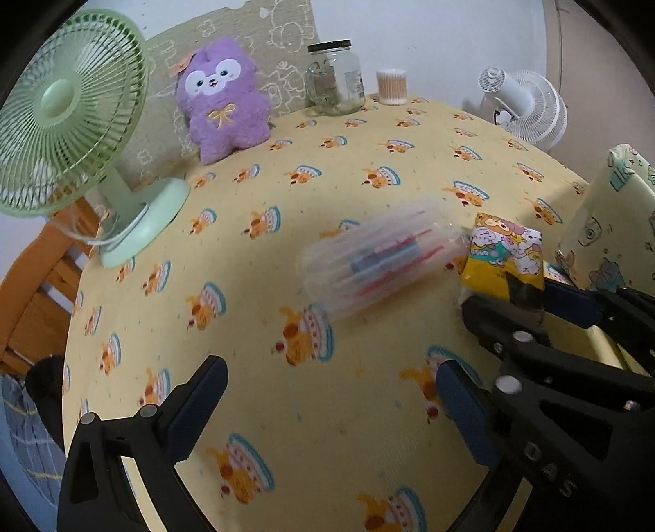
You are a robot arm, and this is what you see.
**Question:** Is the distance from the camera to the spot at column 155, row 387 greater than the distance to the spot at column 305, row 94?
**Answer:** no

**Question:** Is the distance from the camera to the spot at column 201, row 413 greater than the distance to the spot at column 236, row 353?
**Answer:** no

**Question:** Is the distance from the camera to the spot at column 155, row 302 greater than the distance to the spot at column 392, row 288?
**Answer:** yes

**Question:** What's the spatial distance between the spot at column 392, row 288 and the spot at column 155, row 302 (inches)?
**Answer:** approx. 7.7 inches

**Question:** Work out how far the spot at column 521, row 203 is from the camera's viewpoint. (Unit: inches)
**Answer:** approx. 6.9 inches

